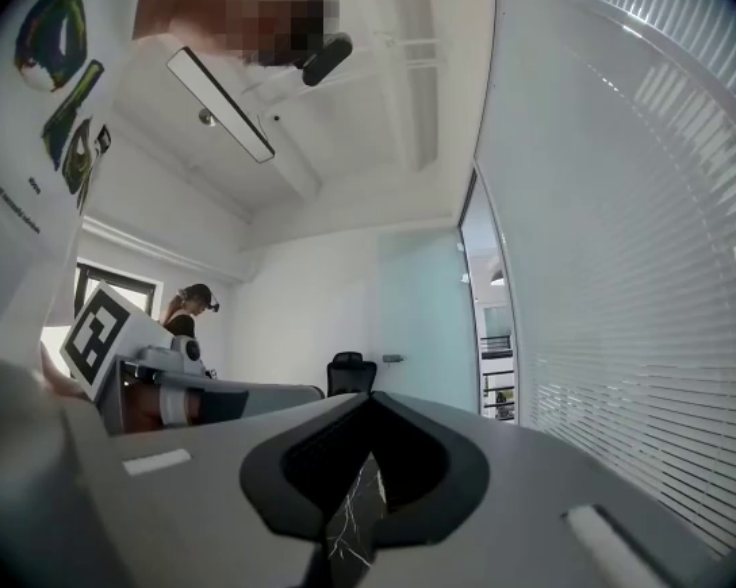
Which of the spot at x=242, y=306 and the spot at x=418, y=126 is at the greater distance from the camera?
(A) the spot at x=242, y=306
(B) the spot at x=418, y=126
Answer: A
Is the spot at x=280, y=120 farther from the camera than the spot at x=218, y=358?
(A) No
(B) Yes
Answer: A
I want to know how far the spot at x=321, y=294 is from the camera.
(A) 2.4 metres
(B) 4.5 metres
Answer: A
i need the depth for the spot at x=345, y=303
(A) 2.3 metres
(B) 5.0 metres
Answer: A
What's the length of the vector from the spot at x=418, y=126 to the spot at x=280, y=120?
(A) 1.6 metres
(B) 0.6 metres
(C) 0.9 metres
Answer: A
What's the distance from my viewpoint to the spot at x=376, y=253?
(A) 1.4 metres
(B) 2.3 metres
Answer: B
